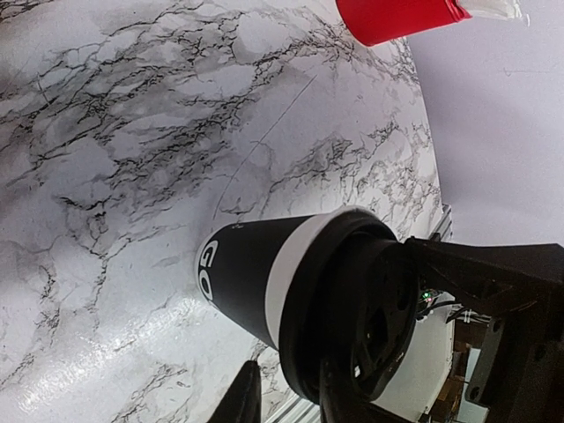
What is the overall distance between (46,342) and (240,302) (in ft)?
0.411

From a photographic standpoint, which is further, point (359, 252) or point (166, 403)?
point (166, 403)

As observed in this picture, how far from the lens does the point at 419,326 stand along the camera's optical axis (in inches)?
20.16

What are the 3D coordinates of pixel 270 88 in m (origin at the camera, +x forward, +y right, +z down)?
(0.243, -0.014, -0.112)

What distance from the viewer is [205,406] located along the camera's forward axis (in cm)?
19.8

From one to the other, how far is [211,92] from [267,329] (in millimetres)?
171

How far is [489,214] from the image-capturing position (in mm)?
575

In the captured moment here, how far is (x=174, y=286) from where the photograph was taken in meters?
0.187

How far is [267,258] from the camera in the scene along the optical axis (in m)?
0.120

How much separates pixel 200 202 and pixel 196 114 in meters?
0.063

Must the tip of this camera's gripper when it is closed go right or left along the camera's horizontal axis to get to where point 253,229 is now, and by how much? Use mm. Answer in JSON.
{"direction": "left", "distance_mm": 18}

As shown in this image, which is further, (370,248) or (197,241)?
(197,241)

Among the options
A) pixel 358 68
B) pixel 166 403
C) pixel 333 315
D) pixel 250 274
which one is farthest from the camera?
pixel 358 68

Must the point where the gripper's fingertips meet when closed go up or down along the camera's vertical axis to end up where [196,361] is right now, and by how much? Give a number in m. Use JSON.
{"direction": "down", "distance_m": 0.054}

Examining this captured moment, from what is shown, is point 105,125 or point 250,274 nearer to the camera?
point 250,274

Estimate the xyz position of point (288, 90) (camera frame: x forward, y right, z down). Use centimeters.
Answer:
(25.7, 0.1, -11.7)

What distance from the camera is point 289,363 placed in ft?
0.327

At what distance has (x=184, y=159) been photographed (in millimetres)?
191

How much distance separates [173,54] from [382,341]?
21.8 centimetres

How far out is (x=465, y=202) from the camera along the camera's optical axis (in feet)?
1.964

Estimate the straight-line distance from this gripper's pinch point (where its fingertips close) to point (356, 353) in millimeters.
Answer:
24

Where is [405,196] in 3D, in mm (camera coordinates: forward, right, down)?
(431, 181, -32)

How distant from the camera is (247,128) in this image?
227 mm

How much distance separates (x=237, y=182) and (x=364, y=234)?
5.04 inches

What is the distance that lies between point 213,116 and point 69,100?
10.4cm

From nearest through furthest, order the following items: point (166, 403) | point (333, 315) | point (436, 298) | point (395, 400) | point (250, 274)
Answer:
1. point (333, 315)
2. point (250, 274)
3. point (166, 403)
4. point (395, 400)
5. point (436, 298)

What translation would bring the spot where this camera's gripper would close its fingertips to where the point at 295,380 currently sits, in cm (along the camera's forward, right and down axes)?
(0.7, 0.2, 0.7)
